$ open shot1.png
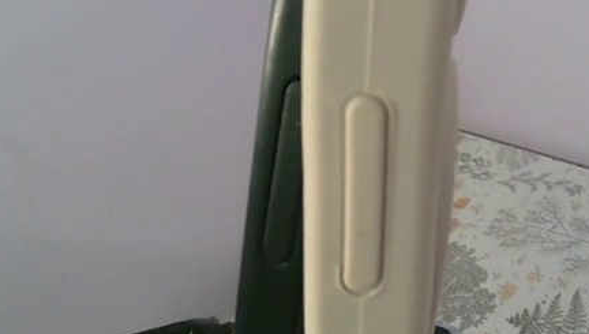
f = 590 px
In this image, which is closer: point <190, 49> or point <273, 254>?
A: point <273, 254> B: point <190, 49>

A

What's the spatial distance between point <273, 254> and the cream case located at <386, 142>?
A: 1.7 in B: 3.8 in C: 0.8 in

C

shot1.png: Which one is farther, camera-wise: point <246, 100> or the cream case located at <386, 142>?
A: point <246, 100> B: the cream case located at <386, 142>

A

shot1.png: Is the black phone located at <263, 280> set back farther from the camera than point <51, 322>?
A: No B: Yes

A

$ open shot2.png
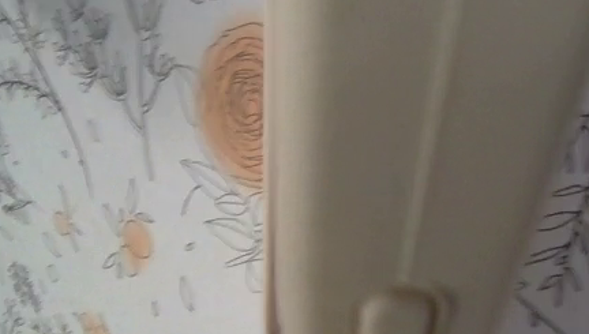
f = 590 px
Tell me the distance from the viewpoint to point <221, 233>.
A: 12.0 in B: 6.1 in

B

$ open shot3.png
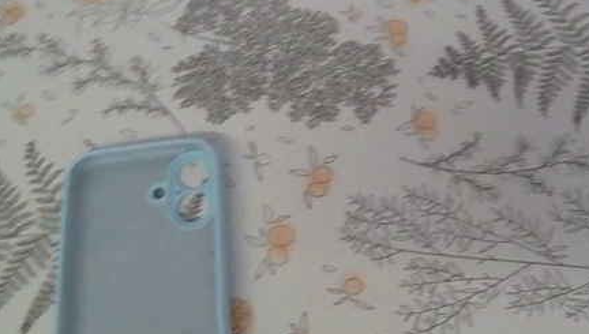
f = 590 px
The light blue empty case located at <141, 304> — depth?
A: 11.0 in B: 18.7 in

A

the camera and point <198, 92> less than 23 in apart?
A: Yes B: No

A

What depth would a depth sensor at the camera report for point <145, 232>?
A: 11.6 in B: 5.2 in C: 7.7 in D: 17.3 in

A

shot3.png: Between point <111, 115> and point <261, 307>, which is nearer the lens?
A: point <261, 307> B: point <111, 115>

A

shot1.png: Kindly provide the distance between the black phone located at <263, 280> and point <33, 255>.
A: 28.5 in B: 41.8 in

A

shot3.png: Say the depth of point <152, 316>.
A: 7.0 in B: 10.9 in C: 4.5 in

B

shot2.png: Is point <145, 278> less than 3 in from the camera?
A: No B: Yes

A

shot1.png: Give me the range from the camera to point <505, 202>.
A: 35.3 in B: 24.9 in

B

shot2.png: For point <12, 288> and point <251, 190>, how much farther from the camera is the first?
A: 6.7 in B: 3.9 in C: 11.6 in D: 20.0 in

B

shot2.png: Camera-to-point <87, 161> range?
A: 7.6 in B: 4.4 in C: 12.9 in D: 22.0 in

A

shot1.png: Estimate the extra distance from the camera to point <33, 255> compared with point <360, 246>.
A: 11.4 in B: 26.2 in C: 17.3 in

B

